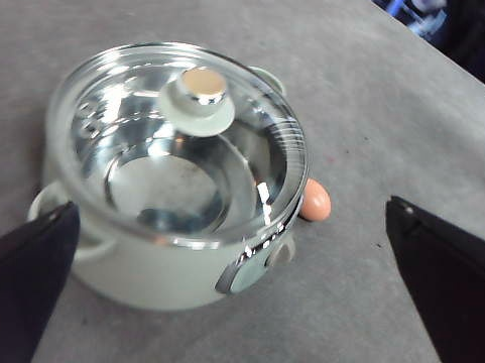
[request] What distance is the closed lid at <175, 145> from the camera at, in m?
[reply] approximately 0.530 m
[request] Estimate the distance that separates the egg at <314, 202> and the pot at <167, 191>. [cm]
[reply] approximately 17.5 cm
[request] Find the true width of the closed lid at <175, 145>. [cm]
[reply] approximately 23.7 cm
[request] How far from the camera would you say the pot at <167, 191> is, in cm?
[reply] approximately 50.4 cm
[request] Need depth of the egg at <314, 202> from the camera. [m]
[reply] approximately 0.548 m
